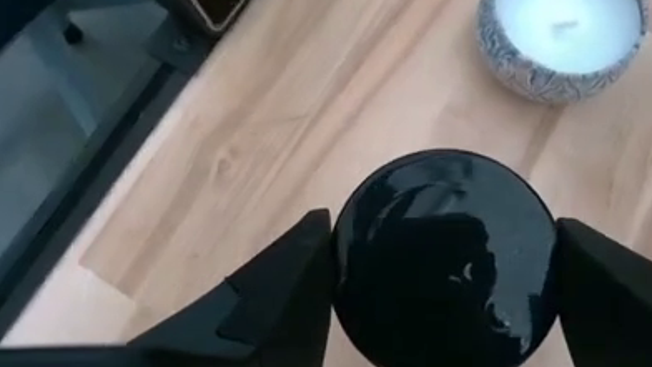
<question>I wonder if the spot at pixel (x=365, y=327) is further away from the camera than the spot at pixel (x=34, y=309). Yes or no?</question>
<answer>no</answer>
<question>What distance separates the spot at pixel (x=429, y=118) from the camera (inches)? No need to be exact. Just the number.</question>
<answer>9</answer>
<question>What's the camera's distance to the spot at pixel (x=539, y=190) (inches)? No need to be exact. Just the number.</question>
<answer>8</answer>
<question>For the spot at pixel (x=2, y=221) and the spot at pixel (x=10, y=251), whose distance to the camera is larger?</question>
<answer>spot at pixel (x=2, y=221)</answer>
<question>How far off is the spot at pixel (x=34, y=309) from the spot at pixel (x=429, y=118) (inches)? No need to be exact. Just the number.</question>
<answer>7</answer>
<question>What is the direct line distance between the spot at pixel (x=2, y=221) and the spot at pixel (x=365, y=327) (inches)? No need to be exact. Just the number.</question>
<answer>43</answer>
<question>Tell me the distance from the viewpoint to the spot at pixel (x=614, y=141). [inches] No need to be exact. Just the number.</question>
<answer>8</answer>
